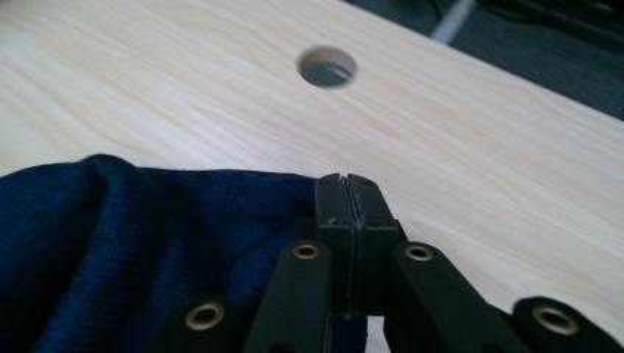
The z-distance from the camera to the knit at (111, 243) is 11.2 centimeters.
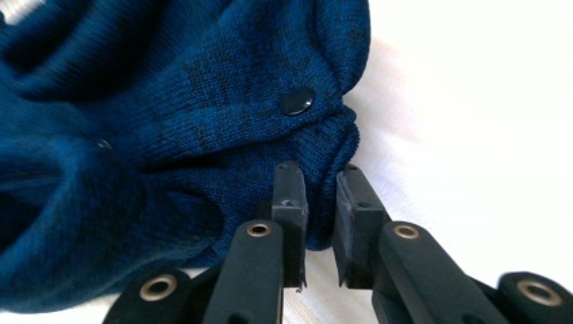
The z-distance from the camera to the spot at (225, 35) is 9.7 centimeters.
